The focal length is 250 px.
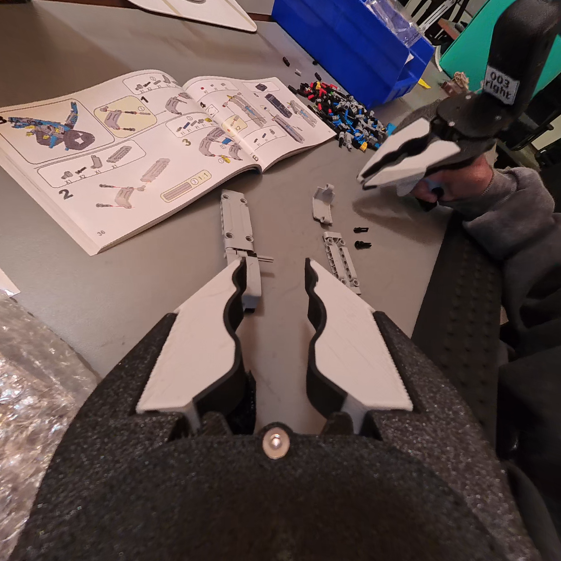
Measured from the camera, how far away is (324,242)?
0.26 m

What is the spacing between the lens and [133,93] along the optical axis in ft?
0.70

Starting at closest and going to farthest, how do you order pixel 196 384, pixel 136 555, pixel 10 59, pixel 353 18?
pixel 136 555
pixel 196 384
pixel 10 59
pixel 353 18

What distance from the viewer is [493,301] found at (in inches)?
12.64

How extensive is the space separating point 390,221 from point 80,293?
0.35 m

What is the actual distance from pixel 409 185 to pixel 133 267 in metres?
0.31

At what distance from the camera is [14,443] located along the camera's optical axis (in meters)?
0.08

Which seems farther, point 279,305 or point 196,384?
point 279,305

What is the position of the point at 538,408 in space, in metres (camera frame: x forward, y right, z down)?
(0.232, 0.244, 0.122)

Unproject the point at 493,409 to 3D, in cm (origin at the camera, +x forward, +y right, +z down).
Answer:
(22.9, 19.9, 12.1)

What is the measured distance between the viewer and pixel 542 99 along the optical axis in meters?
2.34

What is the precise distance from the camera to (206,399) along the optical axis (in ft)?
0.21

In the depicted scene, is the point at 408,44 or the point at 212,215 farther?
the point at 408,44

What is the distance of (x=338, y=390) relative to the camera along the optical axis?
0.217 ft

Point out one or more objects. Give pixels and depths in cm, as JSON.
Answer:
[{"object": "long assembly", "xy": [237, 219], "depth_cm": 20.9}]

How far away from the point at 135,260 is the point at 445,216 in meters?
0.48

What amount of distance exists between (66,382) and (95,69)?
288 mm

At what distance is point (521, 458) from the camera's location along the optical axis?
0.23 m
